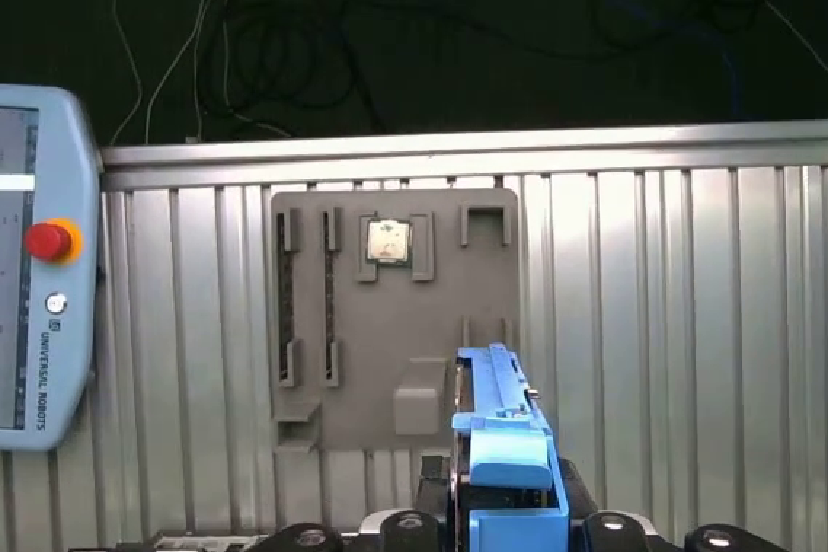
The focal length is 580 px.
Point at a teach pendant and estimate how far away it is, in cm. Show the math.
Position in the image: (38, 283)
Endpoints: (50, 88), (50, 449)
Span in the image = 449 - 88 = 361 px
Real span ≈ 29.1 cm
Distance from the camera = focal length × real span / span in the image = 580 × 29.1 / 361 = 46.8 cm
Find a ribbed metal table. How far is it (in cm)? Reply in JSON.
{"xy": [700, 325], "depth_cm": 49.0}
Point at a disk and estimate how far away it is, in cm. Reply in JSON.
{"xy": [501, 436], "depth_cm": 13.7}
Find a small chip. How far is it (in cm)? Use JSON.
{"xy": [387, 239], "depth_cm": 47.0}
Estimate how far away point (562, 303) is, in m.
0.491
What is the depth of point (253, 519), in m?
0.497
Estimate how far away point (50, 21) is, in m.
1.330
